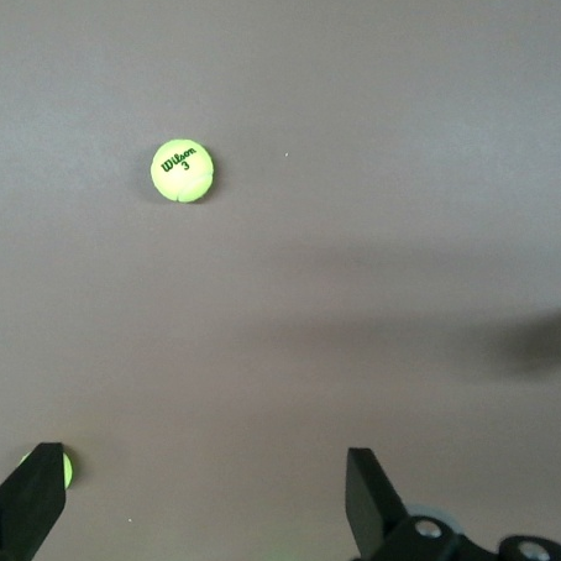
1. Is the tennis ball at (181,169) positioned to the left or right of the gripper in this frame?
Relative to the gripper, the tennis ball at (181,169) is on the left.
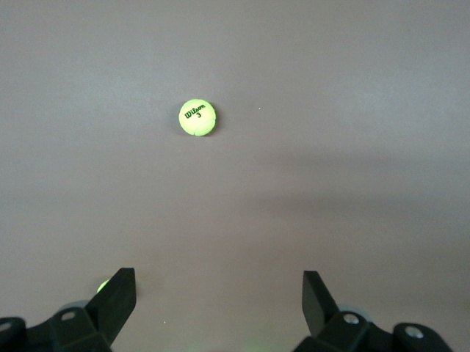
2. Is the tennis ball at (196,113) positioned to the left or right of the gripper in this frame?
Relative to the gripper, the tennis ball at (196,113) is on the left.
